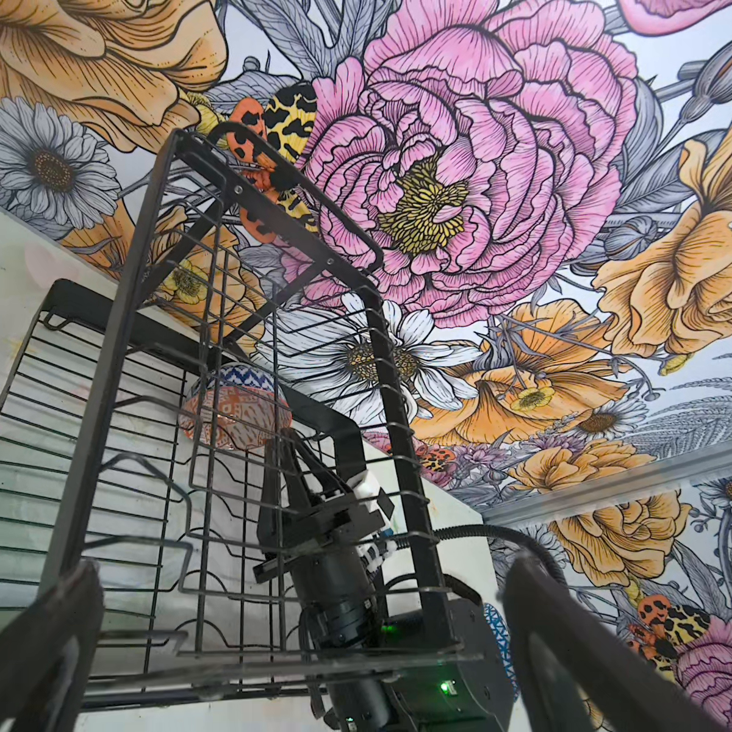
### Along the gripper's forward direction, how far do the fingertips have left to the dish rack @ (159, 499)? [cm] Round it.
22 cm.

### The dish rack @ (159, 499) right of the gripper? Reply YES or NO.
NO.

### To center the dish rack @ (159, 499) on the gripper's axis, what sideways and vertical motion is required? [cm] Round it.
Left: 14 cm / down: 20 cm.

